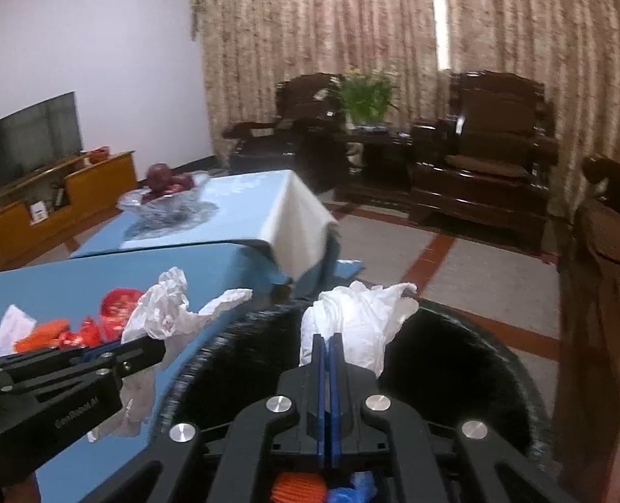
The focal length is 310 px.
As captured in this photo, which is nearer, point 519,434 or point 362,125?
point 519,434

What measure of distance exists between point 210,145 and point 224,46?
1393 millimetres

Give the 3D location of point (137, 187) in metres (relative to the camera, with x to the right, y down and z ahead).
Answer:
(-1.877, -0.704, 2.954)

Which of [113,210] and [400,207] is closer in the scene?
[400,207]

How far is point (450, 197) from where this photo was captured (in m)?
1.580

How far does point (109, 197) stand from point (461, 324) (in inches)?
131.19

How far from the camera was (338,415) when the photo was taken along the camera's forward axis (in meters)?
0.080

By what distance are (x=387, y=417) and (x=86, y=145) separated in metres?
3.646

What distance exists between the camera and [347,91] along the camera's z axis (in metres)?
1.895

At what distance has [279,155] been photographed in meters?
2.211

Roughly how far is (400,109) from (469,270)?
157.0 centimetres

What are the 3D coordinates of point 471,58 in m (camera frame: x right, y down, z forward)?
(1.160, -1.440, 1.734)

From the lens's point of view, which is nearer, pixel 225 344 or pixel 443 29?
pixel 225 344

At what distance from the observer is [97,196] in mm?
2579

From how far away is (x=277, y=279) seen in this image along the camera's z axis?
614mm

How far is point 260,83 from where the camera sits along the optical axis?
119.95 inches

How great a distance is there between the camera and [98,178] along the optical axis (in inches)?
99.88
